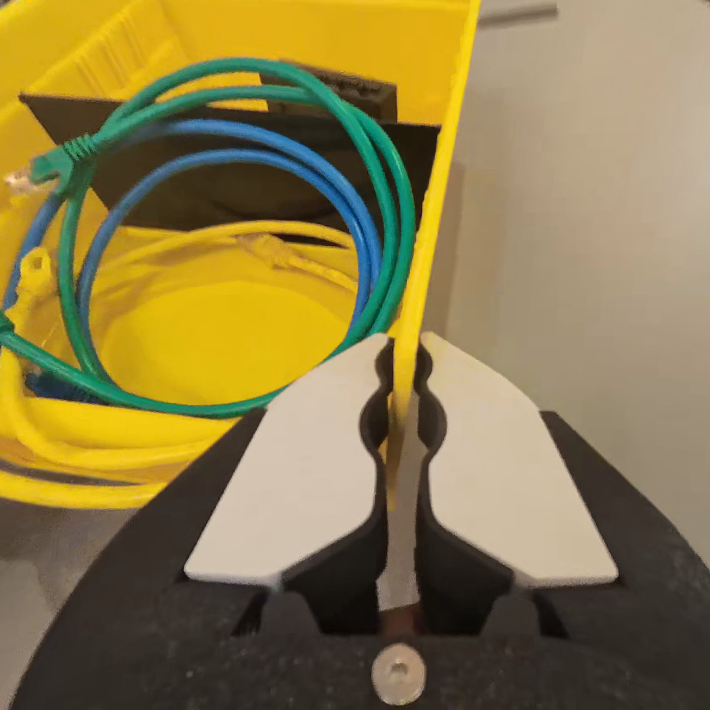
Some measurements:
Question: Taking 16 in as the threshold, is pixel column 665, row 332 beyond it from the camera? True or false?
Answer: false

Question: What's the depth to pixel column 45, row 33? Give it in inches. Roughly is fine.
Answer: 9 in

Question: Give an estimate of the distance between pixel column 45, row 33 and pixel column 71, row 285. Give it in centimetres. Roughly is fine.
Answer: 13 cm

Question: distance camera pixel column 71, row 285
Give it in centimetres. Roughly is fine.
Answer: 21 cm

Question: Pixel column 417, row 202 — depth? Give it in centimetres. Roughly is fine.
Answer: 23 cm

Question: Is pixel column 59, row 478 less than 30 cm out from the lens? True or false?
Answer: true

